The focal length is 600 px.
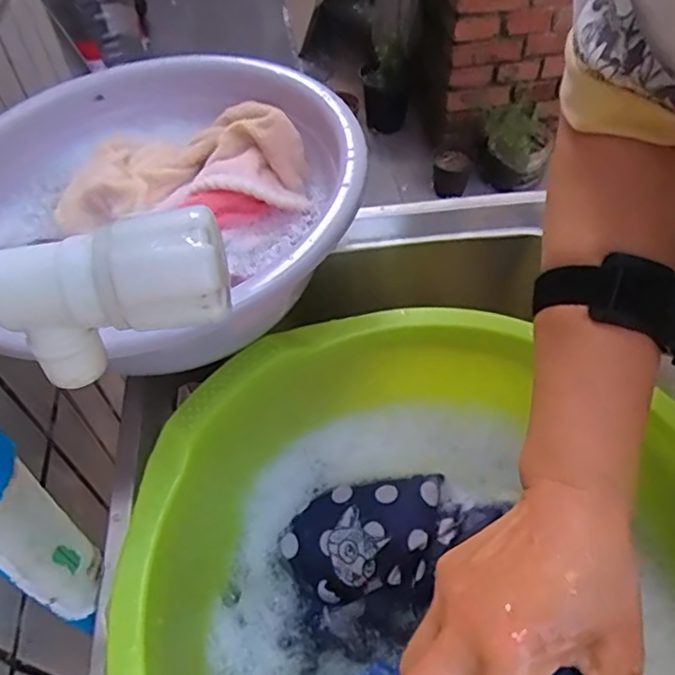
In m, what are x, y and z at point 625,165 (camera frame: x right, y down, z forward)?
(0.151, -0.090, 0.313)

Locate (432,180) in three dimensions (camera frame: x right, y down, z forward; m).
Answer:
(0.277, -0.457, 1.738)

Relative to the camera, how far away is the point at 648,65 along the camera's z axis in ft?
0.856

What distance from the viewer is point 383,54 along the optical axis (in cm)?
160.3

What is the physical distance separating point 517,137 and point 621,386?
1367 mm

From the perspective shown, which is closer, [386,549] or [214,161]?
[386,549]

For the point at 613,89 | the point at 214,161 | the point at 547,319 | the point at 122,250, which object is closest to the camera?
the point at 122,250

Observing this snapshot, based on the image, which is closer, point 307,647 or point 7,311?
point 7,311

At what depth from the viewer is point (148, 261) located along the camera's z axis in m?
0.166

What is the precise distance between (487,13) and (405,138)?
45.4 cm

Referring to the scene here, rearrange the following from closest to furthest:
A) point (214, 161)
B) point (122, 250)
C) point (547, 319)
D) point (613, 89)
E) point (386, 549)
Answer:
1. point (122, 250)
2. point (613, 89)
3. point (547, 319)
4. point (386, 549)
5. point (214, 161)

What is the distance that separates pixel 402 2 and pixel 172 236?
190.4 centimetres

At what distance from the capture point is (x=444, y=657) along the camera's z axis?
275mm

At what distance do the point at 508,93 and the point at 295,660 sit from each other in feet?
5.083

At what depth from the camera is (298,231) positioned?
1.531 ft

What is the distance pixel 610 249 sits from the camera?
1.000 ft

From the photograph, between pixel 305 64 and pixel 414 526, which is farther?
pixel 305 64

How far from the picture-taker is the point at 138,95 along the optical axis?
21.86 inches

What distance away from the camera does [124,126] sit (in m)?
0.561

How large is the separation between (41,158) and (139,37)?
204.1 centimetres

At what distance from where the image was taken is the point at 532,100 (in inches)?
62.11

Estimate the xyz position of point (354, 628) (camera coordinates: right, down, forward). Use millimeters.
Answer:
(13, 217, 446)

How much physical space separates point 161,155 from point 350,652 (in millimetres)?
428
